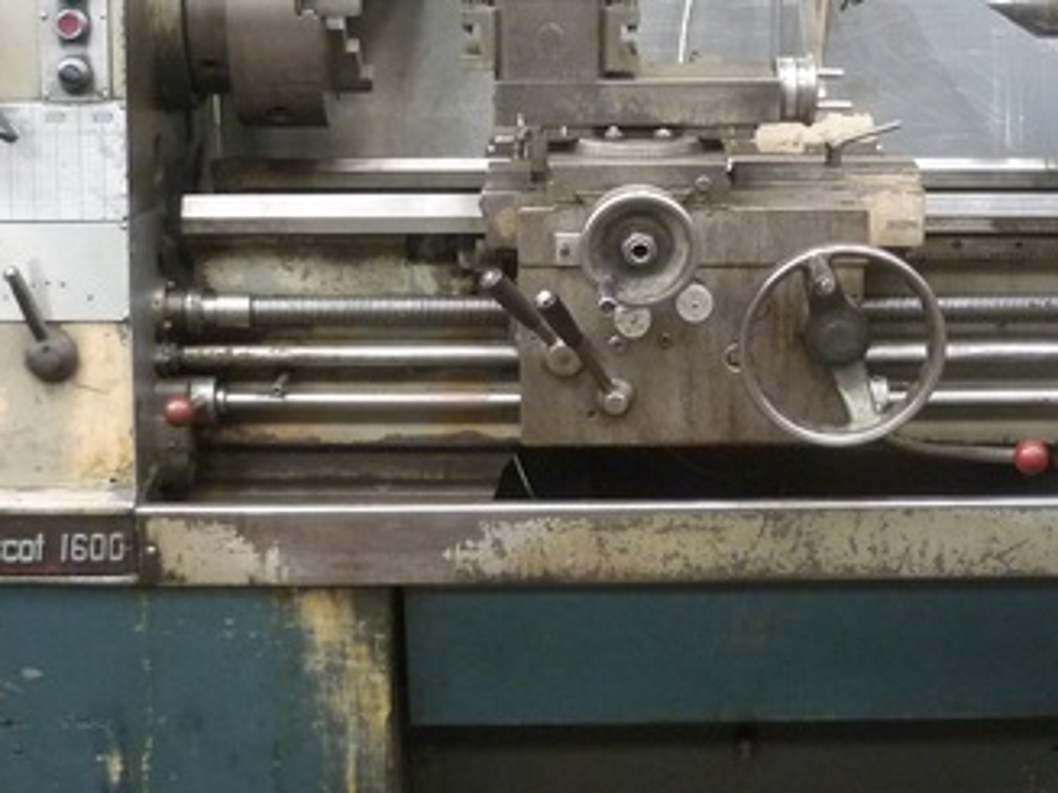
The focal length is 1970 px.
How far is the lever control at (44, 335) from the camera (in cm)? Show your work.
Endpoints: (19, 270), (47, 384)
True size: about 13.6 cm
Size in the image = sqrt((47 - 19)^2 + (384 - 270)^2) = 117 px
Distance = focal length * true size / size in the image = 1970 * 13.6 / 117 = 229.0 cm
